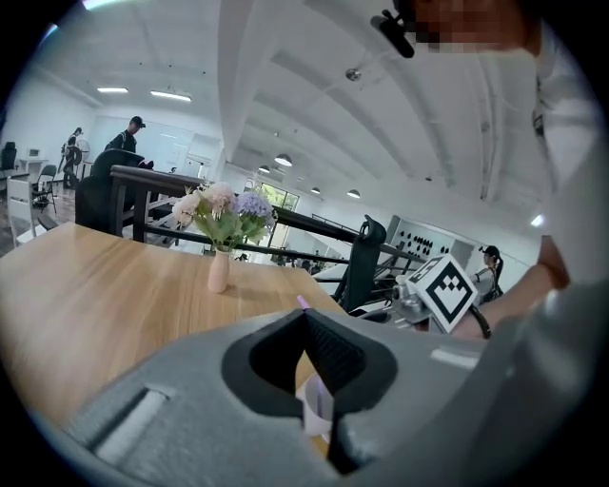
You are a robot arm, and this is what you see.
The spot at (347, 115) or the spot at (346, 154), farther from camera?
The spot at (346, 154).
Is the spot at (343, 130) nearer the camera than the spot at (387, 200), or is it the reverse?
The spot at (343, 130).
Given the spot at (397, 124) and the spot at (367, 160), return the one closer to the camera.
The spot at (397, 124).
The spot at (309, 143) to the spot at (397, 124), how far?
2.97 m.
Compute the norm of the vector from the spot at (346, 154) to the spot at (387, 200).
2.57 m.
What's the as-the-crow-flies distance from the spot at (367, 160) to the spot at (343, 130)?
1.66 m.
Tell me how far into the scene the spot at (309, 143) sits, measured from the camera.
4.56 m.
